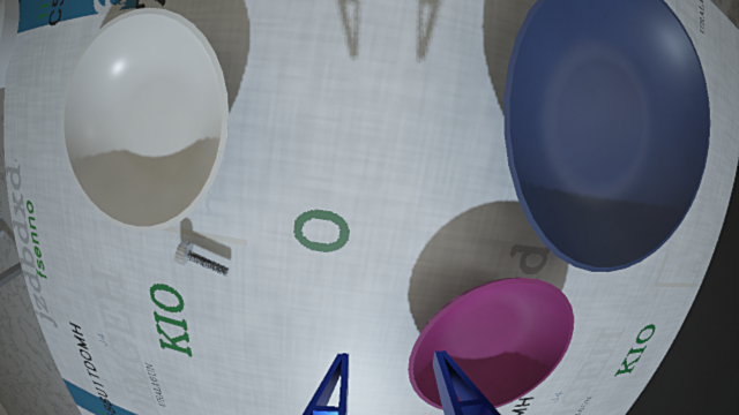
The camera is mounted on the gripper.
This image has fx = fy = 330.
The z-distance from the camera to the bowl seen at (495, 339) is 197 millimeters.
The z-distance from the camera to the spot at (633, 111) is 156 millimeters.
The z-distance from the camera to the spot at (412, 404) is 218 millimeters.
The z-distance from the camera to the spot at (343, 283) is 186 millimeters.
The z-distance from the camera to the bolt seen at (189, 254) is 169 millimeters.
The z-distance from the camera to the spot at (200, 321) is 193 millimeters.
